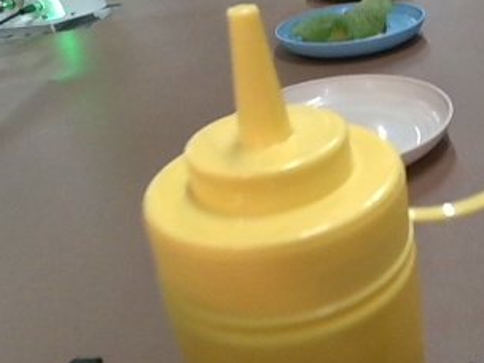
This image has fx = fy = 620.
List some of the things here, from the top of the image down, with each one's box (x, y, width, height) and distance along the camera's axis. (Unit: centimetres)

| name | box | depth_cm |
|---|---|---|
| blue plate | [275, 2, 150, 57] | 81.6 |
| white plate | [283, 75, 171, 91] | 55.3 |

